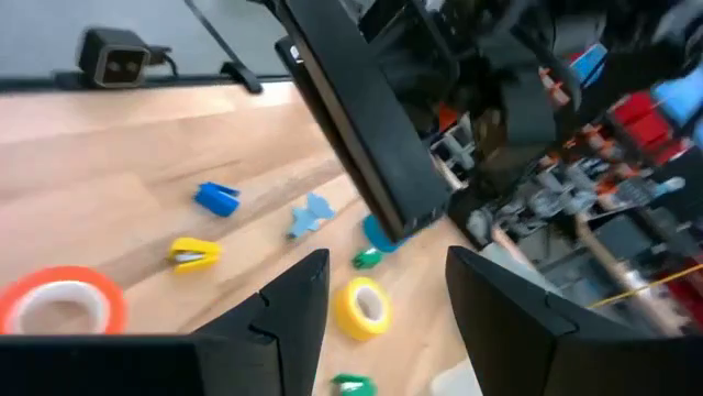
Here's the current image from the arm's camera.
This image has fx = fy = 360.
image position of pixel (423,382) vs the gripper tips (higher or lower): Lower.
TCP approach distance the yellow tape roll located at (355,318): 0.190 m.
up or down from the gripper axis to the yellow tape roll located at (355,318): Down.
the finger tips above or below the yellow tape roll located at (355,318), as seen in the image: Above.
